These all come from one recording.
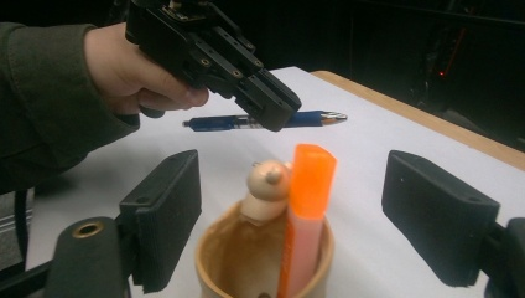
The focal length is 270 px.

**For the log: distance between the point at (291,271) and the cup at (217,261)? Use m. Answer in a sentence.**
The cup at (217,261) lies at a distance from the point at (291,271) of about 0.04 m.

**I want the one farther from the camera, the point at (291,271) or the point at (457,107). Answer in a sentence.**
Looking at the point at (291,271) and the point at (457,107), the one further back is the point at (457,107).

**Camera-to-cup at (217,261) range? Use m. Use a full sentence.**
The camera's distance to the cup at (217,261) comes out to 0.16 m.

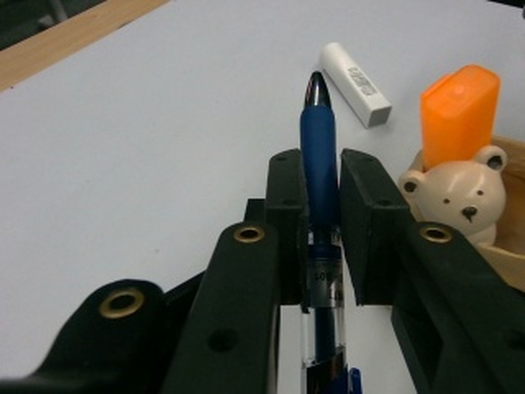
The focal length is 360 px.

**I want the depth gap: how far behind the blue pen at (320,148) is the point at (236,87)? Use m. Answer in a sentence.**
The point at (236,87) is more remote from the camera than the blue pen at (320,148) by 0.21 m.

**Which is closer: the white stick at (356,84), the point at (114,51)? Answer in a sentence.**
Between the white stick at (356,84) and the point at (114,51), the lens is nearest to the white stick at (356,84).

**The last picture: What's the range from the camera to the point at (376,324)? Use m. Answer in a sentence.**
The camera sees the point at (376,324) at a depth of 0.18 m.

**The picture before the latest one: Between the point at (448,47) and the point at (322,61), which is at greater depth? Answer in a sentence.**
Comparing the point at (322,61) and the point at (448,47), the more distant object is the point at (448,47).

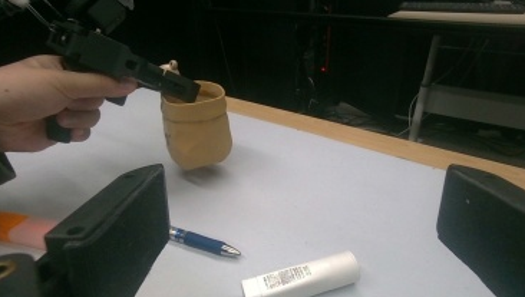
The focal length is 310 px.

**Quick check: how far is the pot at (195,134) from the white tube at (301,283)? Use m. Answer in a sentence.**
As the crow flies, the pot at (195,134) to the white tube at (301,283) is 0.19 m.

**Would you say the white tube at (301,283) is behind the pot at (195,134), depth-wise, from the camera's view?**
no

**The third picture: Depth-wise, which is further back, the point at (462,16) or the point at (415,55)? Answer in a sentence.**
Comparing the point at (462,16) with the point at (415,55), the object at greater depth is the point at (415,55).

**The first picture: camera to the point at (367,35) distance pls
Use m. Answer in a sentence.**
The z-distance from the camera to the point at (367,35) is 1.36 m.

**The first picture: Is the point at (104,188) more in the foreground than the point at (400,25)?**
yes

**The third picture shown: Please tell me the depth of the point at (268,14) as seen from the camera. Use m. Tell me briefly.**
The depth at the point at (268,14) is 1.28 m.

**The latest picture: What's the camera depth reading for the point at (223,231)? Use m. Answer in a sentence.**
From the lens, the point at (223,231) is about 0.30 m away.

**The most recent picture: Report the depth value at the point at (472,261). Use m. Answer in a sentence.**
Along the camera's viewing axis, the point at (472,261) is 0.08 m out.

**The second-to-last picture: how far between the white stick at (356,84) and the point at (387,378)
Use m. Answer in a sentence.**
The 3D distance between the white stick at (356,84) and the point at (387,378) comes to 0.21 m.

